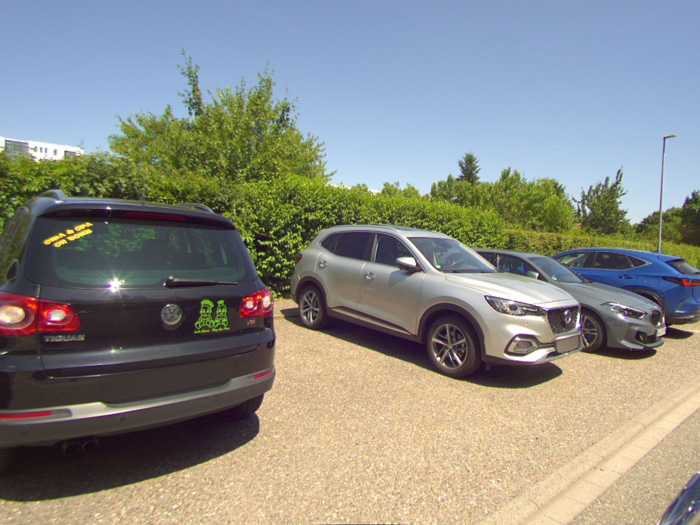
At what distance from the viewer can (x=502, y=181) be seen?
18.0 meters

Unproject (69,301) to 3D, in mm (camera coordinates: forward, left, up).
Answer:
(2255, 1426, -189)

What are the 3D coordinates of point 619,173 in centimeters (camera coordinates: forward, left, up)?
(2737, -1735, 549)

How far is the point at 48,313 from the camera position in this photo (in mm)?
2296

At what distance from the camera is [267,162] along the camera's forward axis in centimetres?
1022

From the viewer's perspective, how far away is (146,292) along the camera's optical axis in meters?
2.51

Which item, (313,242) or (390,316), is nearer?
(390,316)

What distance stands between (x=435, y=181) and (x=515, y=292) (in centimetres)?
1600

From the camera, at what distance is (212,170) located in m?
9.78

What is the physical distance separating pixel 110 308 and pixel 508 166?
17.7 m

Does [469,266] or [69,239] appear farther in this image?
[469,266]

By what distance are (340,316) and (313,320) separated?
650mm

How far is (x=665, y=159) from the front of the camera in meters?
25.2

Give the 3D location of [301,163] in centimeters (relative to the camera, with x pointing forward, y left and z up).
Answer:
(1224, 134, 268)

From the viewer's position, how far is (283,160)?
33.4 ft

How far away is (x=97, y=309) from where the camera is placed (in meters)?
2.29

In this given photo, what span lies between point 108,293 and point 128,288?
0.35 ft

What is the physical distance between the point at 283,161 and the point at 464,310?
862cm

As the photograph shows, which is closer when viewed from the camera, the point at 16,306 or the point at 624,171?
the point at 16,306

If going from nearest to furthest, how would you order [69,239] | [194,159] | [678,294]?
[69,239]
[678,294]
[194,159]

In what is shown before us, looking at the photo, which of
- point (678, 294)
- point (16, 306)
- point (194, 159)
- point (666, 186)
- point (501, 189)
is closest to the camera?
point (16, 306)

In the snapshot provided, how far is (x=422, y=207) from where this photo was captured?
11.4m

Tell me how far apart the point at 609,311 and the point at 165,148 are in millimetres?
9271
